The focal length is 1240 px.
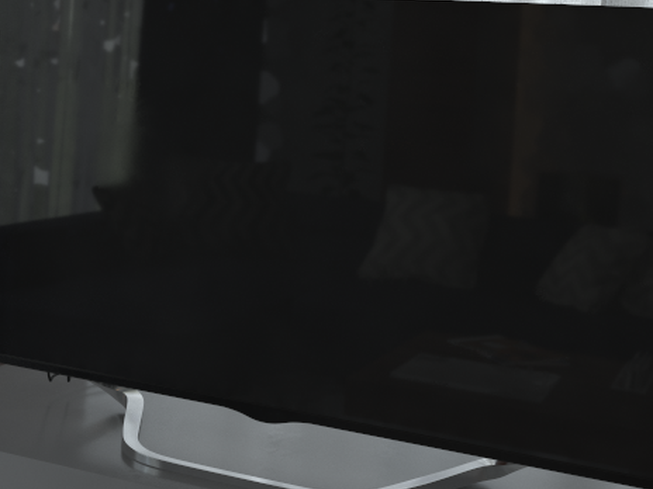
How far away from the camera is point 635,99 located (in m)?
1.88

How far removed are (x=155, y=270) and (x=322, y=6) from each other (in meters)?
0.55

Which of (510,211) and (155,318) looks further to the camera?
(155,318)

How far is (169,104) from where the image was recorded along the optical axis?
2138 mm

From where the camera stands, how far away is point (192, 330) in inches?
85.1

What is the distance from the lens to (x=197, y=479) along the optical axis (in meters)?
2.04

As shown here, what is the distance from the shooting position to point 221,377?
2.15m

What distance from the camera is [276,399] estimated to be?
6.96 feet

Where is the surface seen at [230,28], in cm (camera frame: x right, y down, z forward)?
(-16, -36, 209)

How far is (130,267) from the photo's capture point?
7.20ft

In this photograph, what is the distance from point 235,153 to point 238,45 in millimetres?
184

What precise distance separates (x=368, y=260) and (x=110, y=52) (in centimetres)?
59

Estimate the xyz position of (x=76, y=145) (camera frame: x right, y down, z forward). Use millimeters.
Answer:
(-448, -175, 2208)

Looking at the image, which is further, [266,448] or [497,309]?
[266,448]

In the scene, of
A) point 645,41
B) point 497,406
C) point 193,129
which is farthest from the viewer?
point 193,129

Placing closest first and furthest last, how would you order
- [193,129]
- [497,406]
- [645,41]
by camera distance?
[645,41], [497,406], [193,129]

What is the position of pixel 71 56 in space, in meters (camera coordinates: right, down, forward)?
(-0.46, -0.33, 2.20)

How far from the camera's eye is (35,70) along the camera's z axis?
2.22m

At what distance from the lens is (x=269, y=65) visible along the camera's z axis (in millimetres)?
2068

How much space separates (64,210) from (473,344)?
0.76 meters

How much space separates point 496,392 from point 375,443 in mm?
405

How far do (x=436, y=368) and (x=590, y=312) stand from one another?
25cm

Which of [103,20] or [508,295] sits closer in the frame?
[508,295]
